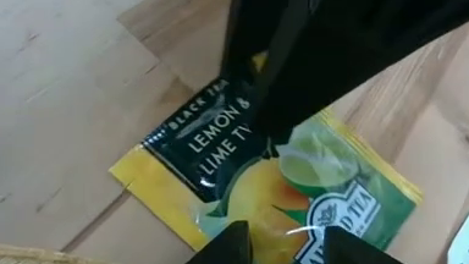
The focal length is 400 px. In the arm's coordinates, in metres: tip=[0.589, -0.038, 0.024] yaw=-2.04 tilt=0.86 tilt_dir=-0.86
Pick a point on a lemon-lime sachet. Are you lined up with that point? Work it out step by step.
Lemon-lime sachet: pixel (274, 198)
Spot straight below the gripper: (289, 241)
Error right in the picture ≈ -0.008 m
Error up in the picture ≈ 0.008 m
Picture right, in the arm's axes = (cos(yaw), sin(yaw)) = (cos(-2.04), sin(-2.04)) = (-0.452, -0.892)
Picture up, in the arm's axes = (-sin(yaw), cos(yaw)) = (0.892, -0.452)
Move = error right × picture right + error up × picture up = -0.008 × (-0.452, -0.892) + 0.008 × (0.892, -0.452) = (0.011, 0.004) m
Target = tip + move = (0.589, -0.038) + (0.011, 0.004) = (0.600, -0.034) m
Distance to move = √(0.011² + 0.004²) = 0.012 m
Lined up (within 0.02 m)? 0.012 < 0.02, so yes
